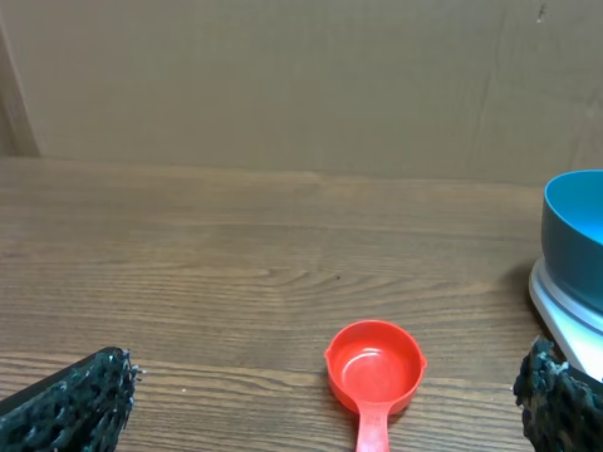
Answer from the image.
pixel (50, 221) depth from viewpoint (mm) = 494
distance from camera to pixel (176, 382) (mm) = 293
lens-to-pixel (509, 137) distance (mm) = 557
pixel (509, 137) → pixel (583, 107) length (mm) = 101
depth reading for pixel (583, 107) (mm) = 524
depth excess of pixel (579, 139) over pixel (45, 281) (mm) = 150
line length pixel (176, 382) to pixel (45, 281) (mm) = 189
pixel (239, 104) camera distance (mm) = 586
